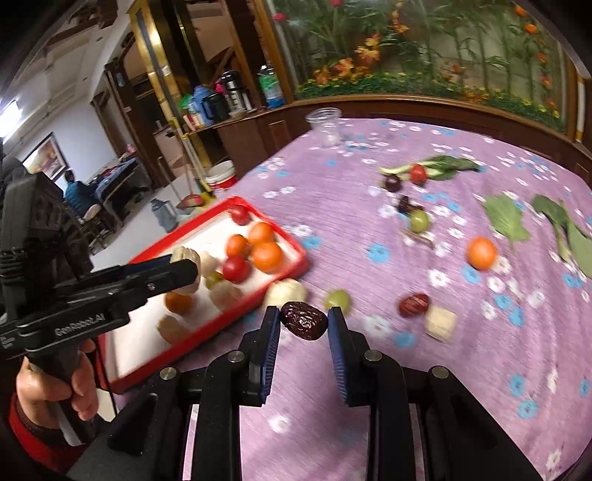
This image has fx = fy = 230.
estimated depth of the dark date at (303, 325): 116 millimetres
distance from camera to the purple cloth at (462, 351): 148 millimetres
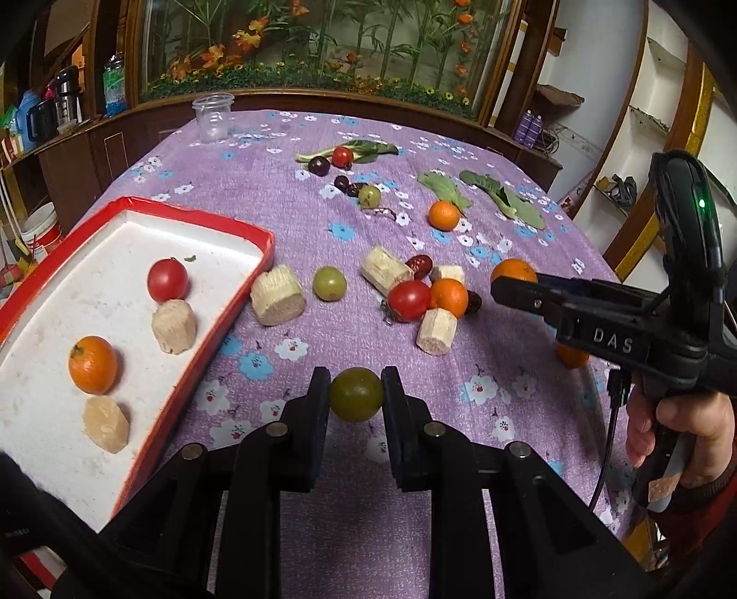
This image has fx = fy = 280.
estimated depth of the red tomato at (167, 280): 158 millimetres
distance from camera to the purple flowered cloth at (286, 194): 295 millimetres
